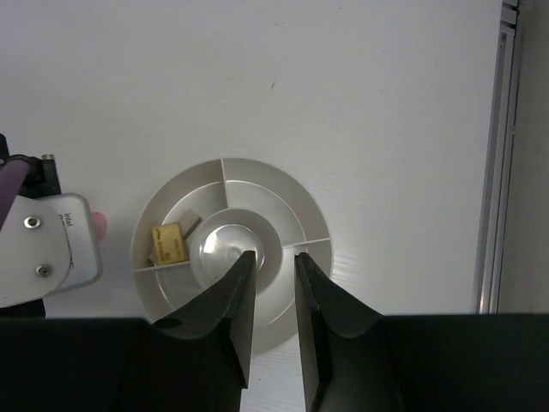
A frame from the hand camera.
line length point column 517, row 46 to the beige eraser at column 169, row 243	53.0 centimeters
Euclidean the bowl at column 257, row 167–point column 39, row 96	24.1 centimeters
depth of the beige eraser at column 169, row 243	26.5 centimeters
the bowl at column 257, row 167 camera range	26.3 centimeters
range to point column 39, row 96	32.6 centimeters
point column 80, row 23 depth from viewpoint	34.4 centimeters
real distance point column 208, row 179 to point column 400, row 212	22.0 centimeters
